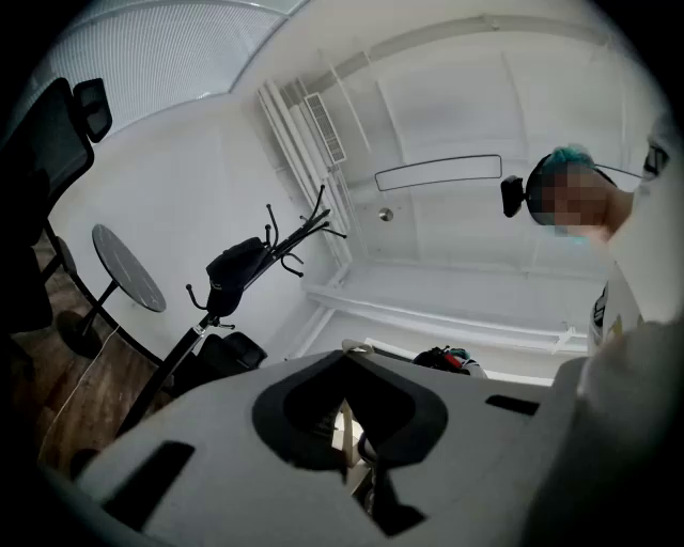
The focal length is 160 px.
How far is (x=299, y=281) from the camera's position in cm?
246.9

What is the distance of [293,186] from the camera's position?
2.208 metres

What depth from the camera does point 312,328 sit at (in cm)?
217.8

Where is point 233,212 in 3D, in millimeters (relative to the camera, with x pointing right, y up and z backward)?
(-1266, 706, -1609)

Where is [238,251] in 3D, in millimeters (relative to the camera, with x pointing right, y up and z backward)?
(-308, 62, -431)

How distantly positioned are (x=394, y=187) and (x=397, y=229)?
93.4cm

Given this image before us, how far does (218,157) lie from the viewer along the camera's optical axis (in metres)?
1.353

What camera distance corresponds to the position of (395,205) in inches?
86.15

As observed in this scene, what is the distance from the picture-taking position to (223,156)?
1397 millimetres

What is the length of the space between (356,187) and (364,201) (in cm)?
25.8

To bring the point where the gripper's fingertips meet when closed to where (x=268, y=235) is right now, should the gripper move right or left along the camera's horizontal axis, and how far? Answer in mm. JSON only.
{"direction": "left", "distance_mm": 269}

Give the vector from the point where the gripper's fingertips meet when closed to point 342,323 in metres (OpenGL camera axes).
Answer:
(-0.004, -0.683, -2.159)

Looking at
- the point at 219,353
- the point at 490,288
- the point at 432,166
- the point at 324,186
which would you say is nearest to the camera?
the point at 324,186

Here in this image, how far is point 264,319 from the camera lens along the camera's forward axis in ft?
6.584

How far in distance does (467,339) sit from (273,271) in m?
2.346

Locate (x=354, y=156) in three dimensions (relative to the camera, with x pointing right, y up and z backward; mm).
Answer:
(175, 1692, -2050)

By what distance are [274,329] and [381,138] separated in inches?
117.52

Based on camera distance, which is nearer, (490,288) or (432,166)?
(432,166)

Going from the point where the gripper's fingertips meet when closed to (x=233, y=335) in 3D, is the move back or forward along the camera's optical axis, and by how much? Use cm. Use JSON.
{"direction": "forward", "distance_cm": 80.9}

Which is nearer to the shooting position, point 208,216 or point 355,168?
point 208,216

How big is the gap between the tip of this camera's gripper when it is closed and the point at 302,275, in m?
0.551

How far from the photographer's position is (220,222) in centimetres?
150.7

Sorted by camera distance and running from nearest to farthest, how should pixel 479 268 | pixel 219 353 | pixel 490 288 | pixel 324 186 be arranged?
pixel 324 186 < pixel 219 353 < pixel 490 288 < pixel 479 268

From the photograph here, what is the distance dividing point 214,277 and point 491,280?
277.2 centimetres

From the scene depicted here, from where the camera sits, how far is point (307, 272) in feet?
8.469

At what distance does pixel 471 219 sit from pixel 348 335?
87.68 inches

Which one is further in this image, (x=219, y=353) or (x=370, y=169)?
(x=370, y=169)
